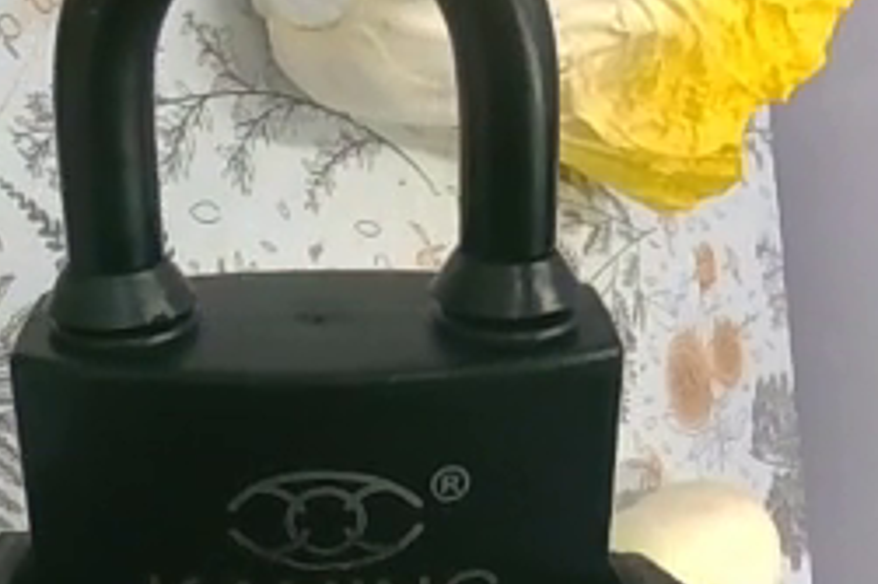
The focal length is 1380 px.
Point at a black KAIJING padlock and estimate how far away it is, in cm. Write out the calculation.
Location: (320, 491)
Endpoints: (29, 323), (610, 323)
Size in the image = 610 - 29 = 581 px
Physical size ≈ 5.1 cm
Depth = focal length × physical size / size in the image = 1380 × 5.1 / 581 = 12.1 cm
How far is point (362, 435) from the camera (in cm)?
11.4
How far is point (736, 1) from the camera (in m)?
0.40
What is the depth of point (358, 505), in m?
0.12
